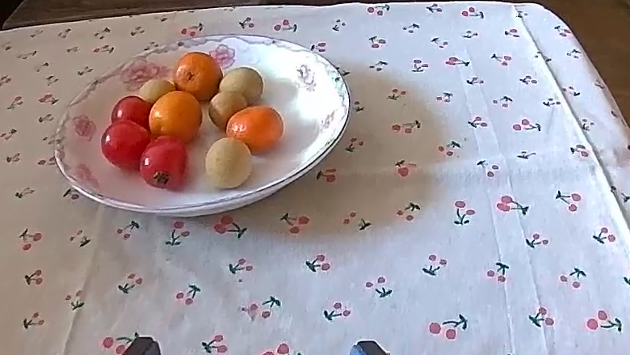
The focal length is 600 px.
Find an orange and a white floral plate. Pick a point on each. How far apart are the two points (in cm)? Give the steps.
Orange: pixel (174, 116), depth: about 36.9 cm
White floral plate: pixel (304, 87), depth: about 39.9 cm
Gap across the image: about 8.7 cm
Depth gap = 39.9 - 36.9 = 3.0 cm
Distance = sqrt(gap across the image^2 + depth gap^2) = sqrt(8.7^2 + 3.0^2) = 9.2 cm
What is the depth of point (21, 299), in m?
0.32
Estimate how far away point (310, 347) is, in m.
0.28
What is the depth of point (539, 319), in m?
0.27
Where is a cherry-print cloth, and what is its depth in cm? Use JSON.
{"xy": [479, 226], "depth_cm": 31.6}
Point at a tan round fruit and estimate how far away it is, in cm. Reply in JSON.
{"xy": [228, 164], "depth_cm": 33.7}
